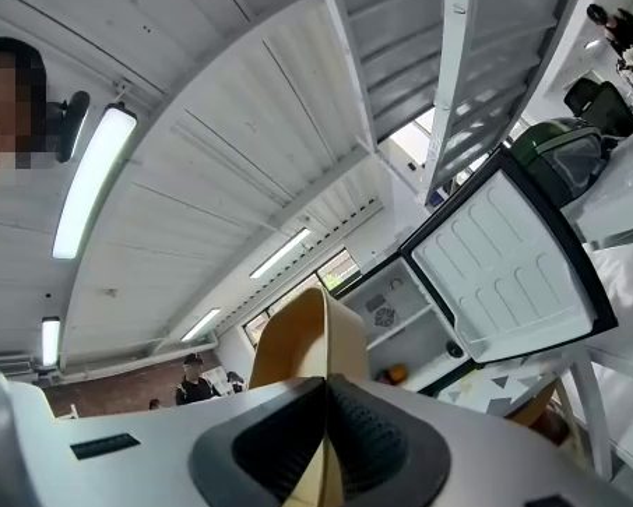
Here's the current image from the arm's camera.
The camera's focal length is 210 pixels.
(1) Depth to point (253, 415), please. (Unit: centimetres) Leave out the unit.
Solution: 6.1
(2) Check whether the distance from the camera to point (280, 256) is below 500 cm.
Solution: Yes
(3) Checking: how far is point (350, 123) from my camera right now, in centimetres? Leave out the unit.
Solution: 225.4
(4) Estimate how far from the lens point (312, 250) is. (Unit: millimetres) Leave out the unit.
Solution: 4569
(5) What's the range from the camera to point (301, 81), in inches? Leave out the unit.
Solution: 61.3
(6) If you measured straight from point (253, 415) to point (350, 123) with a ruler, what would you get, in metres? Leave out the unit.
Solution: 2.733
